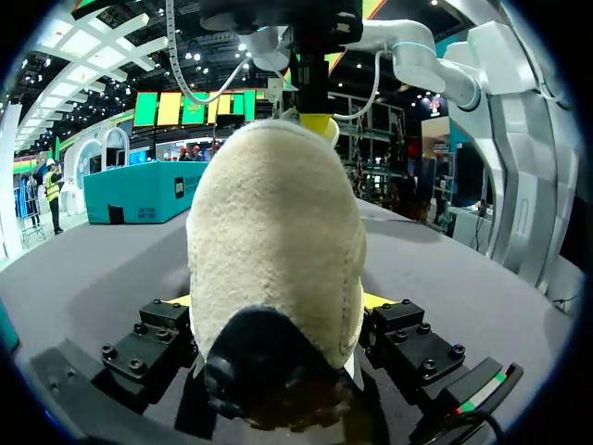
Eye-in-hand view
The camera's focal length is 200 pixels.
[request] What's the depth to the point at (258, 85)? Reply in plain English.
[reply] Maybe 14.3 ft.
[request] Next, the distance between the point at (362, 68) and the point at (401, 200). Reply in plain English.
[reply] It's about 12.5 ft.
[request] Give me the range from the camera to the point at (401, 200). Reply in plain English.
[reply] Roughly 8.8 ft.
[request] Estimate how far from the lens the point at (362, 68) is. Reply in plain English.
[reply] Around 12.1 ft.
